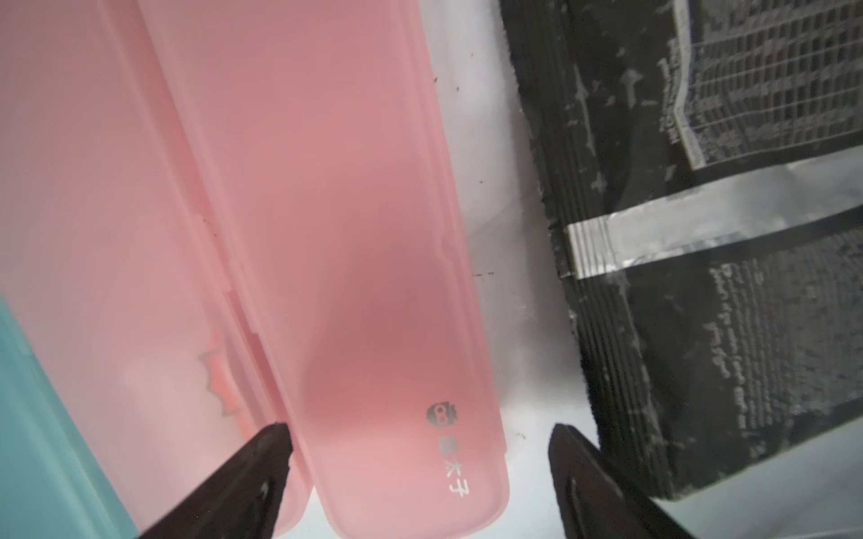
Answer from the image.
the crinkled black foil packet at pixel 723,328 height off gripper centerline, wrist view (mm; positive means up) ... +32
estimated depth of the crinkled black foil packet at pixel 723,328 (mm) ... 91
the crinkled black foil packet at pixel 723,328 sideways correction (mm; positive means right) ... +91
